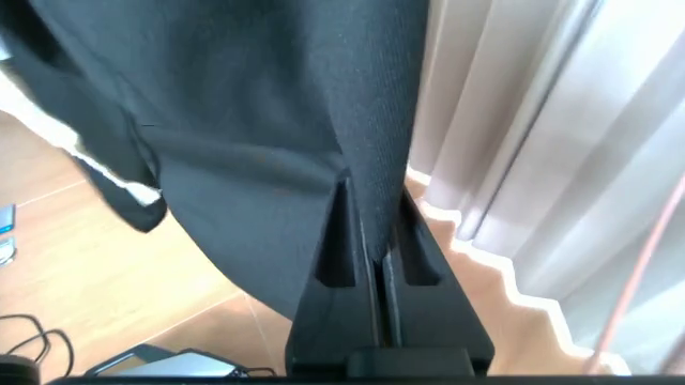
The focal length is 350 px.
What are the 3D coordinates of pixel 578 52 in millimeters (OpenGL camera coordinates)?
(515, 308, -733)

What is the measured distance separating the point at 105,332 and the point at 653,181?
1541mm

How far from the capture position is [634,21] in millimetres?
634

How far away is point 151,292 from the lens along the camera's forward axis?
3.866 feet

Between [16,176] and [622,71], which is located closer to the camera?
[622,71]

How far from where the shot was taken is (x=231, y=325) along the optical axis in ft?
3.717

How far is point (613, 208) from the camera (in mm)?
826

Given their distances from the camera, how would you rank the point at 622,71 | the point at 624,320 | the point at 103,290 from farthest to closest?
the point at 103,290, the point at 624,320, the point at 622,71

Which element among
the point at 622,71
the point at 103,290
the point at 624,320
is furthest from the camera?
the point at 103,290

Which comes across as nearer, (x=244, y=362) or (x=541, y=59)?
(x=541, y=59)

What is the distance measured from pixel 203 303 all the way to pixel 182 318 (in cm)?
7.8

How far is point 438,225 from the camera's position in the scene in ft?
4.607

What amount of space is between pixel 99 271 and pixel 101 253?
69 mm

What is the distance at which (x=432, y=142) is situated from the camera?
1.384m

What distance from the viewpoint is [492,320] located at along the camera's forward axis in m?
1.169

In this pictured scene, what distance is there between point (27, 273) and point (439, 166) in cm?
155.5

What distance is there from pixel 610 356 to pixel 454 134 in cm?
85.1

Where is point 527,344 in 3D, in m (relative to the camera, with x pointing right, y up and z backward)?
(0.612, -0.491, -1.118)

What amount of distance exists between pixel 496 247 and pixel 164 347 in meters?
1.191

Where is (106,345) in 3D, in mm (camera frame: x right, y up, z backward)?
(-731, -472, -1065)

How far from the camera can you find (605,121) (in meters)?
0.766

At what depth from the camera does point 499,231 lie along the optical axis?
1.229 metres

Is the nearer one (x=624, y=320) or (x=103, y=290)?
(x=624, y=320)
